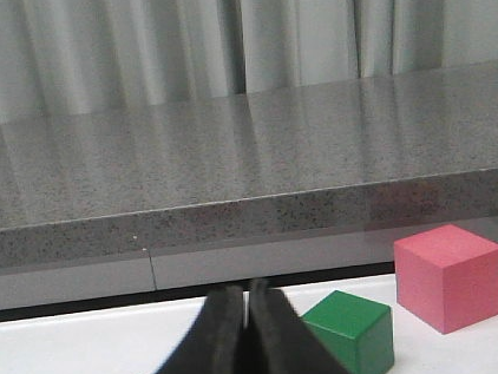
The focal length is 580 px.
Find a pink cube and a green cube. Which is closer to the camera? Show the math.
Pink cube: pixel (449, 267), depth ≈ 43.8 cm
Green cube: pixel (352, 325), depth ≈ 39.7 cm
Depths: 39.7 < 43.8
Closer: green cube
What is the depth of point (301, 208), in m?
0.537
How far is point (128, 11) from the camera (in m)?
1.060
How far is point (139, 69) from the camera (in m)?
1.095
